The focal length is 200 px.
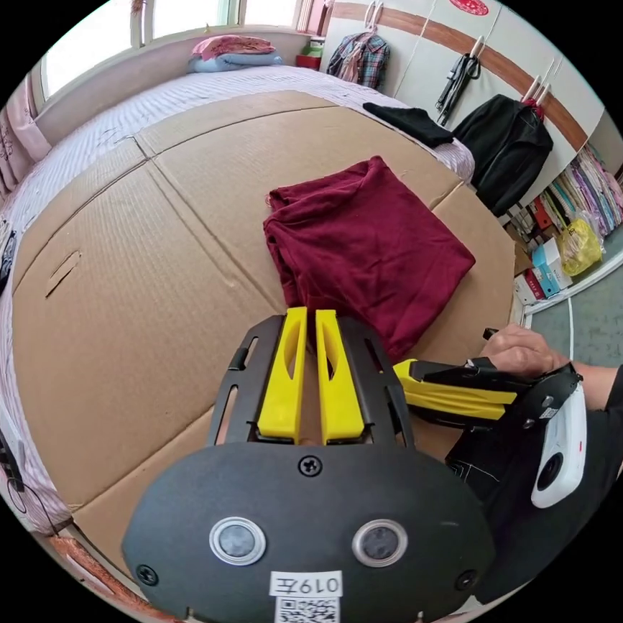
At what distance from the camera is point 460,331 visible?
0.277 metres

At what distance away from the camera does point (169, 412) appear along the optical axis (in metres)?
0.176

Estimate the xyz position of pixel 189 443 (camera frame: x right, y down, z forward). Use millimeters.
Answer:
(-131, 144, 168)

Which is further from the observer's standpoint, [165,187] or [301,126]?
[301,126]

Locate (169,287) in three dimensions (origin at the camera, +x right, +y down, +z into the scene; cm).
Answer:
(-18.3, -3.0, 22.3)

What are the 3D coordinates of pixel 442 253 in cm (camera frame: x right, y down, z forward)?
(22.0, -9.7, 29.3)

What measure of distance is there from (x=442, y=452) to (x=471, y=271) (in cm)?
33.3

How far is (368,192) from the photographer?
0.960ft

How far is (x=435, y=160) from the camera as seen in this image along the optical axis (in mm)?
510

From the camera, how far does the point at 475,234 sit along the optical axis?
38.9 cm

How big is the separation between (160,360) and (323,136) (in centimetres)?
59.8

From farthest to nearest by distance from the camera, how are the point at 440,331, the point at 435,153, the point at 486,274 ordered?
the point at 435,153 > the point at 486,274 > the point at 440,331

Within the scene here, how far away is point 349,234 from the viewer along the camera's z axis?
259 millimetres

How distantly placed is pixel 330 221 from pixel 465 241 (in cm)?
33.5

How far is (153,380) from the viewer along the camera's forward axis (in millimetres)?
184

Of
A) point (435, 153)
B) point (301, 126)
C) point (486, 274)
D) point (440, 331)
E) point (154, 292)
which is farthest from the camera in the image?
point (435, 153)

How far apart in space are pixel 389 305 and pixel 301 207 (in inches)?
6.92

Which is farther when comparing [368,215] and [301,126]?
[301,126]

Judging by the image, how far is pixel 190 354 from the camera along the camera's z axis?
20.2 centimetres

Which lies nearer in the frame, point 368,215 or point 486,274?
point 368,215

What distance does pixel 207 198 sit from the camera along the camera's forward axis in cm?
28.2

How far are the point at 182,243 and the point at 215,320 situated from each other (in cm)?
13.3

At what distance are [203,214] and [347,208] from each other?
0.222m
